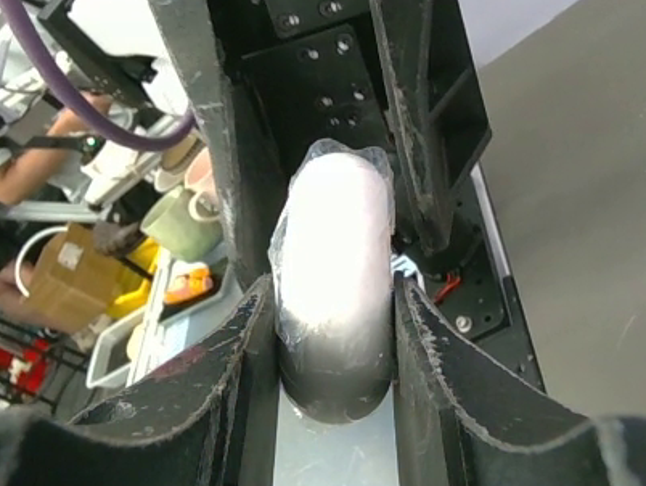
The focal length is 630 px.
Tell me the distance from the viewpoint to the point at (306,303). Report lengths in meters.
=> 0.122m.
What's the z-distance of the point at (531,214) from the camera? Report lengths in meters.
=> 0.554m.
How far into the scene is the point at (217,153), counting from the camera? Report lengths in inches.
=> 6.9in.
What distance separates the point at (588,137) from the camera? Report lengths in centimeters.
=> 55.1cm.
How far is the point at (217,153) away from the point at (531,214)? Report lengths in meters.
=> 0.436m.
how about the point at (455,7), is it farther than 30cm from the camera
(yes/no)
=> No.
